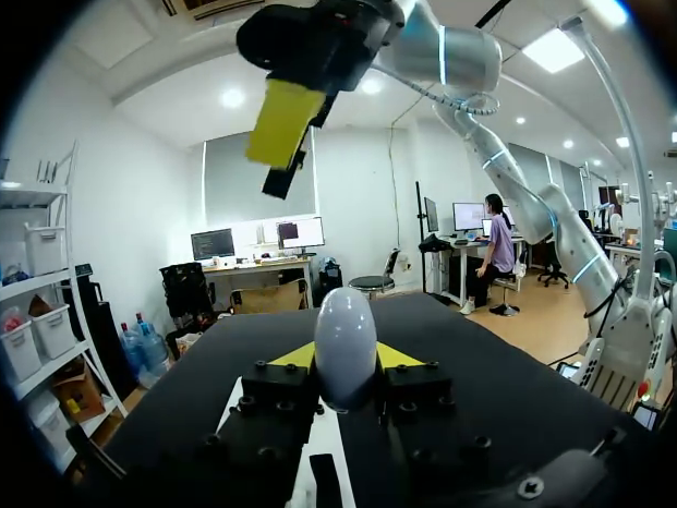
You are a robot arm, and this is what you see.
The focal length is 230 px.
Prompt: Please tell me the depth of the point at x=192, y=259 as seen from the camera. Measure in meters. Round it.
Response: Roughly 2.75 m from the viewpoint.

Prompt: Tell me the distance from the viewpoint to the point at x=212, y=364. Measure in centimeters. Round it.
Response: Roughly 37 cm from the viewpoint.

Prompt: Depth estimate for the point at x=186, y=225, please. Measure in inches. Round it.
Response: Close to 105 in.

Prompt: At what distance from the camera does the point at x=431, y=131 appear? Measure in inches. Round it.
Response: About 108 in.

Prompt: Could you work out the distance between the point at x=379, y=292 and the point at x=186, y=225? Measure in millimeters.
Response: My estimate is 2711 mm.

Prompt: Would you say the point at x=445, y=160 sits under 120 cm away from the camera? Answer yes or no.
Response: no

